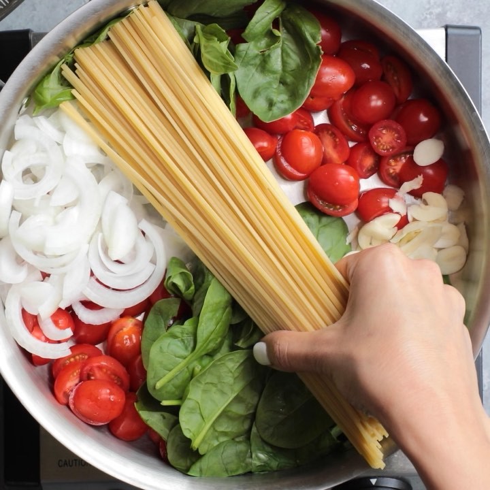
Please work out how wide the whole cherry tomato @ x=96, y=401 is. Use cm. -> 2.5
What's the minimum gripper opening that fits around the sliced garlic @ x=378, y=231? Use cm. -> 1.5
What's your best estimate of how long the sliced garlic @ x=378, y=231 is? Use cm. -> 2.8
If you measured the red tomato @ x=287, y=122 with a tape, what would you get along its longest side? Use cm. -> 3.3
